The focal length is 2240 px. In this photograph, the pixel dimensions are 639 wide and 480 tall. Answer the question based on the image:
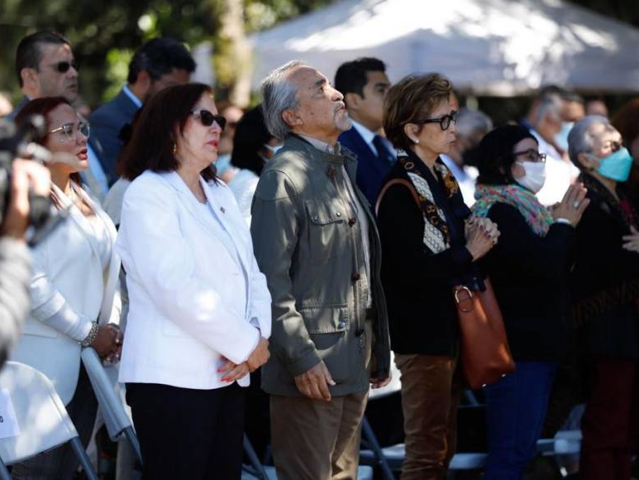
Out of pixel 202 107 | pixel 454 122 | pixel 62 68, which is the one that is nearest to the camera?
pixel 202 107

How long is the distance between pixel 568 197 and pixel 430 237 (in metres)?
1.32

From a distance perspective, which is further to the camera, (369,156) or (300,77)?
(369,156)

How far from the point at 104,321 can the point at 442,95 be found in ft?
6.26

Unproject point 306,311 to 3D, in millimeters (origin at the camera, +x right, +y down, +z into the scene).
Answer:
(-50, 269, 8416)

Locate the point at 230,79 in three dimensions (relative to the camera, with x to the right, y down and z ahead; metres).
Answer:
(-0.95, -1.71, 23.79)

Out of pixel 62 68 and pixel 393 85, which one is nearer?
pixel 393 85

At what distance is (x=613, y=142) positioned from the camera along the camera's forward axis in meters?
11.6

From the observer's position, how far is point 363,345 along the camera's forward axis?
8702mm

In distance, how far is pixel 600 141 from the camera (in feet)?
38.0

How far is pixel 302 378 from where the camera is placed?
321 inches

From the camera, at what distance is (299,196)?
27.6 feet

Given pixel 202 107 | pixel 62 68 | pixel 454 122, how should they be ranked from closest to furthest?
pixel 202 107
pixel 454 122
pixel 62 68

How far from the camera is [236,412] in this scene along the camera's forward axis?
8000 millimetres

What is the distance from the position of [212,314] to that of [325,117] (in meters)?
1.56

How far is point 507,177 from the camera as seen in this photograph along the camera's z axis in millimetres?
10574

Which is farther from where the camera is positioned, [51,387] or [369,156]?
[369,156]

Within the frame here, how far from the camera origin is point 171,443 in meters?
7.56

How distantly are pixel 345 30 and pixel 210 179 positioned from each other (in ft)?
32.4

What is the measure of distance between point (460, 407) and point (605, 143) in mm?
1612

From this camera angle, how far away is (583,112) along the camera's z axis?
659 inches

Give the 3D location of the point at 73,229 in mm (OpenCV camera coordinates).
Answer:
(-979, -41, 8916)

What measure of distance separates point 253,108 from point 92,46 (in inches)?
926
